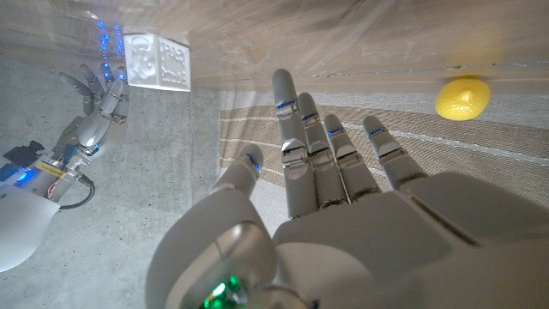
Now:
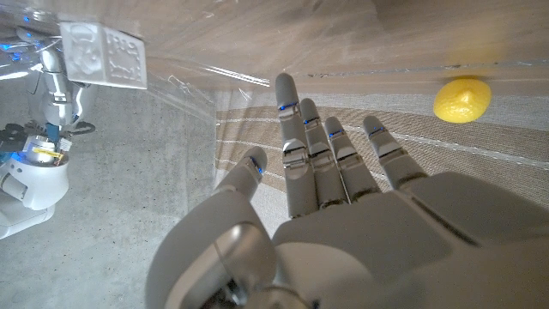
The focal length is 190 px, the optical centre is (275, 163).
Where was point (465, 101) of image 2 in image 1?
[465, 100]
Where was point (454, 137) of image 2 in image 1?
[455, 135]
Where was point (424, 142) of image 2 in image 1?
[425, 140]
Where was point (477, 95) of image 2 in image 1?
[477, 94]
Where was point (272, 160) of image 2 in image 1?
[276, 158]
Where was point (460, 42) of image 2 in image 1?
[460, 46]
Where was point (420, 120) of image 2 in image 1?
[422, 118]
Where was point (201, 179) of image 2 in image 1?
[205, 178]
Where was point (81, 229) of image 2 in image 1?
[90, 226]
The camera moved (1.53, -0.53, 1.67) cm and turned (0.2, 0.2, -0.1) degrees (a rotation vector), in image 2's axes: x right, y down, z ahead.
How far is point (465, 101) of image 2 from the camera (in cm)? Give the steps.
Same point in image 1: (465, 100)
Lens distortion: small
Without the rotation = (465, 100) rotated by (-0.2, -0.2, 0.1) degrees = (464, 101)
Parallax in x = 464 − 465 = -1 px, too small to triangulate
Depth by eye ≈ 24.8 cm
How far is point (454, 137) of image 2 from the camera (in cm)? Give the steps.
Same point in image 1: (455, 135)
Lens distortion: small
Without the rotation = (455, 135) rotated by (-0.2, -0.2, 0.1) degrees = (454, 136)
Parallax in y = 136 − 137 = -1 px, too small to triangulate
Depth by eye ≈ 41.2 cm
